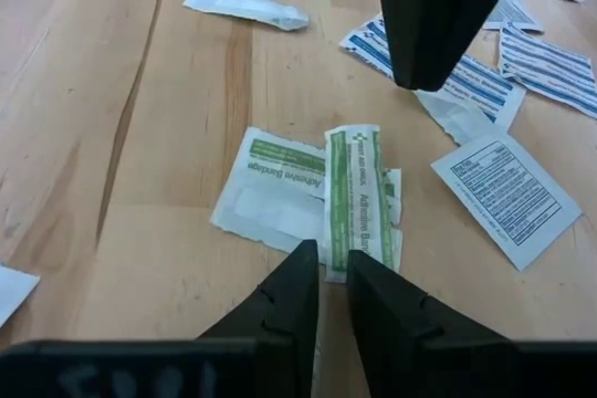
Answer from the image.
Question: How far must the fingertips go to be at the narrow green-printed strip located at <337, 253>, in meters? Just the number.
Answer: 0.005

